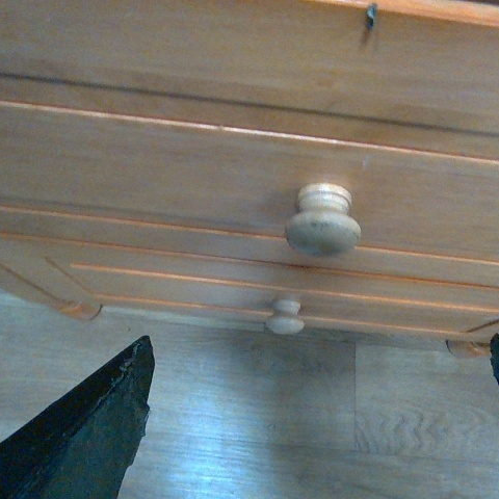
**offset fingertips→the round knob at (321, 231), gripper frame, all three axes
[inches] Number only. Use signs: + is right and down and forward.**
[+0.2, -0.4, +1.6]

